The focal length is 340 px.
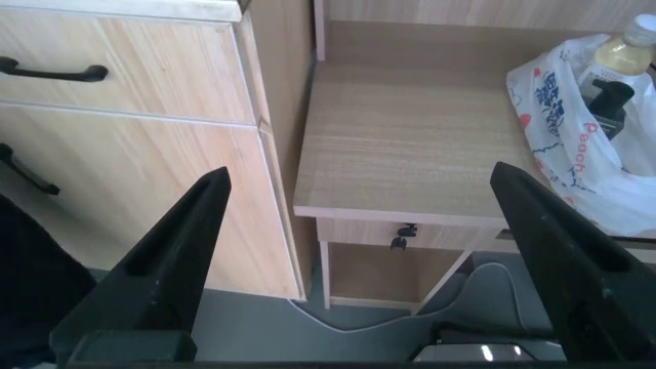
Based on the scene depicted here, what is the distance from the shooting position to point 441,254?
77.1 cm

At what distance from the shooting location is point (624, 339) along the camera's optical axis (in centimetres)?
7.0

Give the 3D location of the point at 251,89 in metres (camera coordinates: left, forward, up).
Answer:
(0.075, 0.364, 0.109)

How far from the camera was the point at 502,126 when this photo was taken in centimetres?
54.4

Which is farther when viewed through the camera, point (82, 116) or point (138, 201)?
point (138, 201)

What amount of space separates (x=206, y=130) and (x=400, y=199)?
0.873 ft

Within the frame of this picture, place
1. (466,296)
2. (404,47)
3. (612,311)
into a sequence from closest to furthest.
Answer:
(612,311)
(404,47)
(466,296)

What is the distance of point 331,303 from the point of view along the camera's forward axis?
104.1 cm

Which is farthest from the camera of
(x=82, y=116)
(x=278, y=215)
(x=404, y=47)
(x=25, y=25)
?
(x=404, y=47)

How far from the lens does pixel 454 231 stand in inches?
20.45

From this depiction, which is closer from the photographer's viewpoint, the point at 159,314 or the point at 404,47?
the point at 159,314

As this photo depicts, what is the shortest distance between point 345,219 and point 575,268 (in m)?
0.424

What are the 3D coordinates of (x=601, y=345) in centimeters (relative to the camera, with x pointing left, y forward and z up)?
(-6.3, 7.7, -3.5)

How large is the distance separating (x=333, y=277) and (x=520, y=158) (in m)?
0.624

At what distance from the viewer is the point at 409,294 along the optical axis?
976 mm

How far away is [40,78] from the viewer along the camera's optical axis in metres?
0.362

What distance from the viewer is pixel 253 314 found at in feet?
3.466

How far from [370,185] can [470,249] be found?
23.2 centimetres

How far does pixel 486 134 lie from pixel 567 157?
4.77 inches

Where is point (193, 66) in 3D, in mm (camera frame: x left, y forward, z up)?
(128, 338, 125)

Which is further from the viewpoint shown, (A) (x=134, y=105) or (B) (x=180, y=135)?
(B) (x=180, y=135)

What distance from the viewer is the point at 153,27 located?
309 mm

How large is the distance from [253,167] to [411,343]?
80.0cm
